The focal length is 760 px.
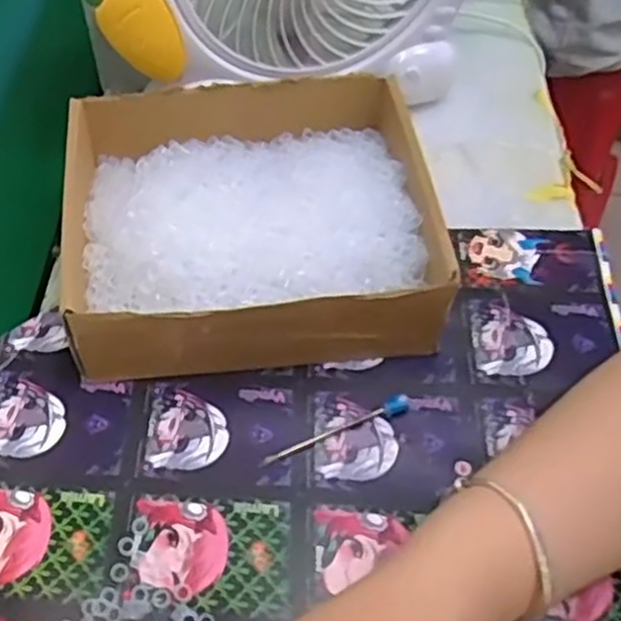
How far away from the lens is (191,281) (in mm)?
420

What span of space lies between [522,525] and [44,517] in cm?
23.2

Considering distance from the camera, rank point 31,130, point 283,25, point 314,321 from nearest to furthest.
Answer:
point 314,321
point 283,25
point 31,130

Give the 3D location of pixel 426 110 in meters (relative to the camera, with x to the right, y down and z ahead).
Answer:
(0.080, -0.143, 0.551)

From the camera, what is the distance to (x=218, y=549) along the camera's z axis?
380mm

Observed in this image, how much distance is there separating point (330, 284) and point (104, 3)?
21.9cm

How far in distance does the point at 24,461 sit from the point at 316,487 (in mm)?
158

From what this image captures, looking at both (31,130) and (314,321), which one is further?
(31,130)

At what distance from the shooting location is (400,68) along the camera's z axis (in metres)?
0.536

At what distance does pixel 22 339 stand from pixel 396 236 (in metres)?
0.227

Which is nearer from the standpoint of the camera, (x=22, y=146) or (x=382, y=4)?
(x=382, y=4)

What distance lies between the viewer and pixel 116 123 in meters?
0.477

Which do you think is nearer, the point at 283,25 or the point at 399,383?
the point at 399,383

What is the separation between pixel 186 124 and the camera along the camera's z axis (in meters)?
0.491

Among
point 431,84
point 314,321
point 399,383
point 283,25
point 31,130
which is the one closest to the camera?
point 314,321

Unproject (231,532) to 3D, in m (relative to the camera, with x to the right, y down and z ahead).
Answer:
(-0.041, 0.112, 0.385)

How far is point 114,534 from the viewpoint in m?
0.381

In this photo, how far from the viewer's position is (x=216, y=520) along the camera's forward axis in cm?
38.9

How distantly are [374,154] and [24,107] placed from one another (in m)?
0.334

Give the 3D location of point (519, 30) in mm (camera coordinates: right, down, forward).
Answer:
(161, -221, 616)

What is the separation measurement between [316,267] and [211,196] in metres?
0.085

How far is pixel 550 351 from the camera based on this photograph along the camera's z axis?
0.454m

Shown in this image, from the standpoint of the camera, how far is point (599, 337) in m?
0.464
